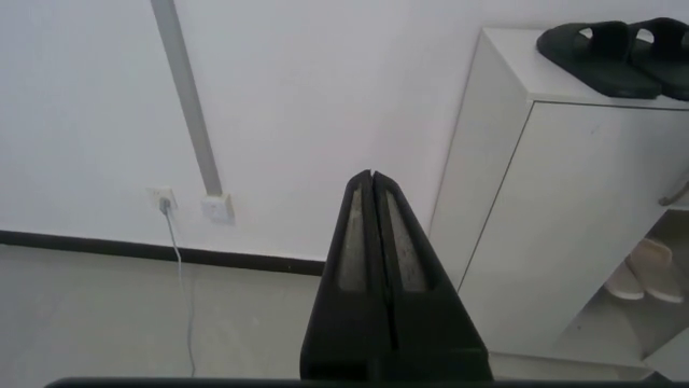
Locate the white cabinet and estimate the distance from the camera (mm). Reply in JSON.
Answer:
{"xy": [582, 216], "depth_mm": 454}

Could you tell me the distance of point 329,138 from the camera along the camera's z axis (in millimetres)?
684

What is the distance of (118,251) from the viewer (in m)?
0.933

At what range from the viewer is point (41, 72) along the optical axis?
25.27 inches

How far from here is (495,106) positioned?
1.459 feet

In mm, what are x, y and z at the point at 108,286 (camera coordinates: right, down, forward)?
(-599, 229, 894)

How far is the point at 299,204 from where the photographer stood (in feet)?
2.589

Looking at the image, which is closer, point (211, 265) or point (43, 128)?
point (43, 128)

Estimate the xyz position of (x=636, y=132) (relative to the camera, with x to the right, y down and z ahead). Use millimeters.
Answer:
(315, -69, 374)

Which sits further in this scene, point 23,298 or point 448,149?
point 23,298

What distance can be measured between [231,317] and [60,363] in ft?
1.235

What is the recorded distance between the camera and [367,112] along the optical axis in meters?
0.647

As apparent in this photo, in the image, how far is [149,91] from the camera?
2.133 ft

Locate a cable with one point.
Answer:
(163,202)

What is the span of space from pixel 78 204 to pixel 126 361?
388 millimetres

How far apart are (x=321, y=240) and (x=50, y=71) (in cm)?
62.6

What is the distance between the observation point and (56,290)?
885mm

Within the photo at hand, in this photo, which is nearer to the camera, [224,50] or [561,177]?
[561,177]

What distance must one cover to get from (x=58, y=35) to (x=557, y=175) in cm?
80.2
